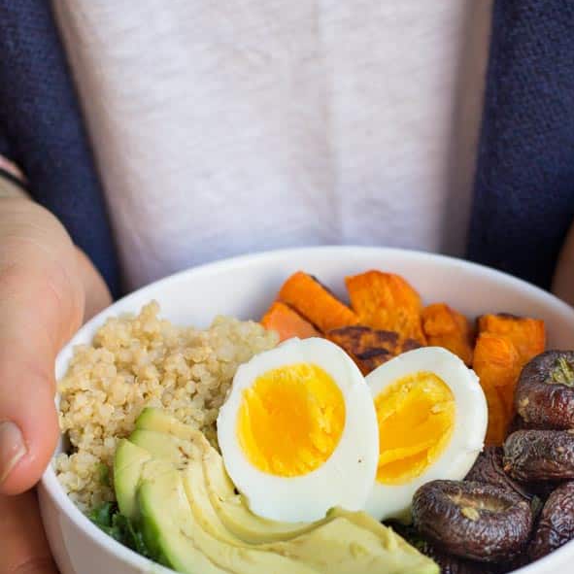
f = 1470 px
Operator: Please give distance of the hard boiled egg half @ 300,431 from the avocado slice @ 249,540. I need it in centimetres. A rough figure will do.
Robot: 4 cm
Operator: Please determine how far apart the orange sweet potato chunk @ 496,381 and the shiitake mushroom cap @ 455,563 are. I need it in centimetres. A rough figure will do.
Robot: 8 cm
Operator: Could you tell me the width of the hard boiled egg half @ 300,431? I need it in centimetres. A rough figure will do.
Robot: 5 cm
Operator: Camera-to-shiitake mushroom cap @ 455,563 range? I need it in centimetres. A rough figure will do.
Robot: 40 cm
